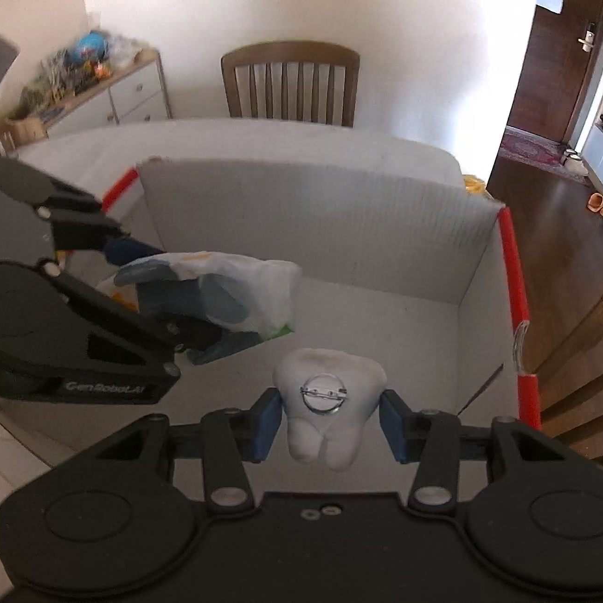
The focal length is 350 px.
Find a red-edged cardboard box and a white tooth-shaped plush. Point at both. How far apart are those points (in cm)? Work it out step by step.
Red-edged cardboard box: pixel (340, 227), depth ~ 24.5 cm
White tooth-shaped plush: pixel (328, 404), depth ~ 13.2 cm
Difference in the image plane ~ 9.9 cm
Depth difference = 24.5 - 13.2 = 11.3 cm
Total distance = sqrt(difference in the image plane**2 + depth difference**2) = sqrt(9.9**2 + 11.3**2) = 15.0 cm
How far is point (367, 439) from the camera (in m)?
0.217
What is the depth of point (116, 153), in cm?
45.5
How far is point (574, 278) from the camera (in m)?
1.352
